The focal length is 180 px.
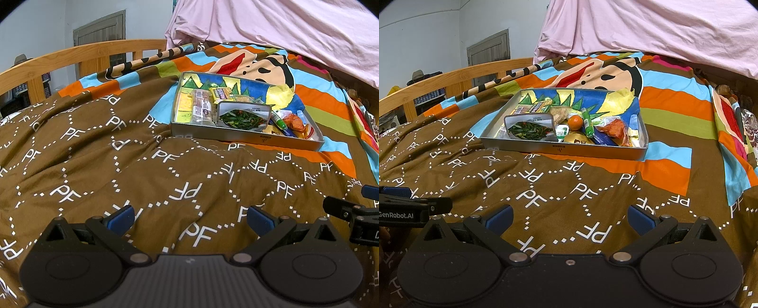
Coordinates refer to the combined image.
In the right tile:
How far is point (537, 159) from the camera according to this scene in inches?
12.73

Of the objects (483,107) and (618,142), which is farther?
(483,107)

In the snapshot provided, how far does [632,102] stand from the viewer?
1.460 feet

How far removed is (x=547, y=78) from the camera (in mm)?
600

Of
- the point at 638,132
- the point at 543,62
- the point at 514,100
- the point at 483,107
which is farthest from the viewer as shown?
the point at 543,62

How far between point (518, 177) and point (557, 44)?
2.613 ft

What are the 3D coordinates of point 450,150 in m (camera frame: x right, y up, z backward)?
(-0.258, 0.029, -0.316)

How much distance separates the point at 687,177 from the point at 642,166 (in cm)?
8.3

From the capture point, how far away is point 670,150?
30.7cm

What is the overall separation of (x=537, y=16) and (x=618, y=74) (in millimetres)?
1071

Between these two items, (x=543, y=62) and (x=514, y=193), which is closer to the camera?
(x=514, y=193)

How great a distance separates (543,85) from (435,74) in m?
1.959

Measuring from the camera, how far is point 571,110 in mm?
466

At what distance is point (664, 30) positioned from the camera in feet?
1.543

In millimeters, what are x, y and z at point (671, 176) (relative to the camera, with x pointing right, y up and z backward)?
(161, -21, -252)

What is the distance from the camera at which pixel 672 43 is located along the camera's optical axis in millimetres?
456

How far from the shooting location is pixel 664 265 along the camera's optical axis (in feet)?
0.152

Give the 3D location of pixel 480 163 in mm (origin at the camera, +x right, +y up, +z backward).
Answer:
(-160, 1, -283)

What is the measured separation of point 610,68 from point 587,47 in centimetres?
33.3

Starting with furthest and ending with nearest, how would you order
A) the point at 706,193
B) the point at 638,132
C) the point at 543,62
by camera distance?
the point at 543,62, the point at 638,132, the point at 706,193

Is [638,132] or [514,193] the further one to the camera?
[638,132]

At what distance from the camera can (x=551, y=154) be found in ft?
1.149

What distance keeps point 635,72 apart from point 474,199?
57.5cm
